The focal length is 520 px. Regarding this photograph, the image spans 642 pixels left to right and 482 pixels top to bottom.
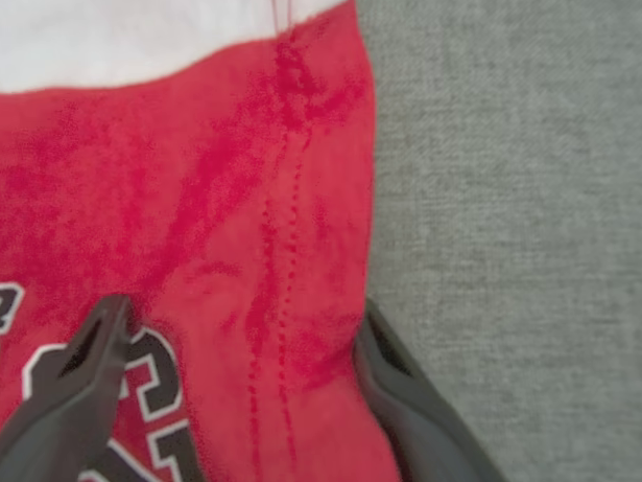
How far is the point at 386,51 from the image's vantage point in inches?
4.68

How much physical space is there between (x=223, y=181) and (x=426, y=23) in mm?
58

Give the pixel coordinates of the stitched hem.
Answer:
[291,238]

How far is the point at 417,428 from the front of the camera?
0.08 meters

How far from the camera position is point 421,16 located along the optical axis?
12.3 cm

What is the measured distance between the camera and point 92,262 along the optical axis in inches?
3.80

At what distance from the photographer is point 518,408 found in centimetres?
9.5

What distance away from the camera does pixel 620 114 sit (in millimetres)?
116

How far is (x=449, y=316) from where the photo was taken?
0.327ft

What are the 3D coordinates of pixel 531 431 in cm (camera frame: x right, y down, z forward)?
(3.5, 3.2, 9.4)

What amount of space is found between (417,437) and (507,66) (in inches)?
3.16

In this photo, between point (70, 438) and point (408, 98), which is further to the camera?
point (408, 98)

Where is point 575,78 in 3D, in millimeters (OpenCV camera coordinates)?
(51, -33, 118)

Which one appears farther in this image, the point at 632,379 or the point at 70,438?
the point at 632,379

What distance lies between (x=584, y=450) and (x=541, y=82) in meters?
0.07

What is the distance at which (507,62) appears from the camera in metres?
0.12

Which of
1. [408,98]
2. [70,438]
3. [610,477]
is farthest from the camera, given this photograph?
[408,98]

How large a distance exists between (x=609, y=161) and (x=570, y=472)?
5.8cm
